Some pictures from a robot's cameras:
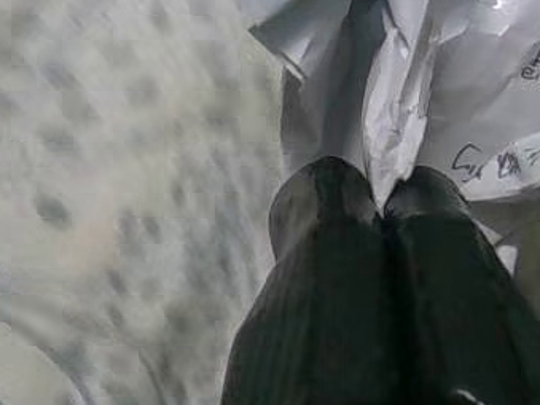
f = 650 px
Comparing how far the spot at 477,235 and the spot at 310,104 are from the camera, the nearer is the spot at 477,235.
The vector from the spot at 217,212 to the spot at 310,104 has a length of 25 mm.
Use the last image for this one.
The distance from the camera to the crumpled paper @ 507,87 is 113 mm.
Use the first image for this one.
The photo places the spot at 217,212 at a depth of 116 mm.
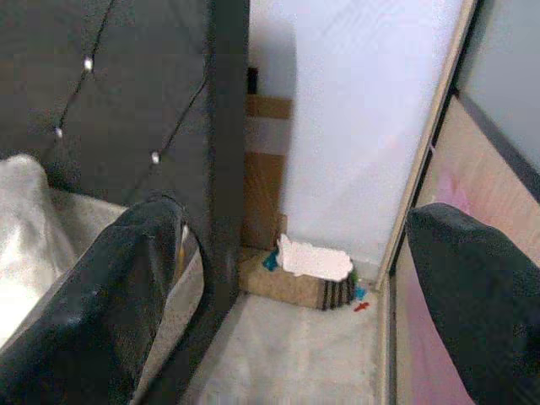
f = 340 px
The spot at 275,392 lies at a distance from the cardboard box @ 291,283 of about 308 mm.
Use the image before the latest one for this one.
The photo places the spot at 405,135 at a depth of 100 mm.
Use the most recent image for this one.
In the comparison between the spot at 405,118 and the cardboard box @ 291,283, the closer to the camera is the spot at 405,118.
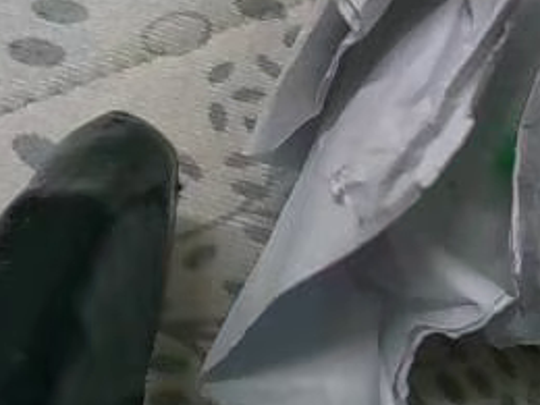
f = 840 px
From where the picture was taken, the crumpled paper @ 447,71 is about 100 mm away.
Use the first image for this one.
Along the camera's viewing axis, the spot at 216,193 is 117 mm out.
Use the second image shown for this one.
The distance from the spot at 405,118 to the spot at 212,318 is 744 mm.
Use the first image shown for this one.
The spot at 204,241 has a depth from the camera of 117 mm.
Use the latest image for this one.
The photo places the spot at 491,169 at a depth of 103 mm.
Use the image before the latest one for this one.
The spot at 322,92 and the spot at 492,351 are 947 mm apart.
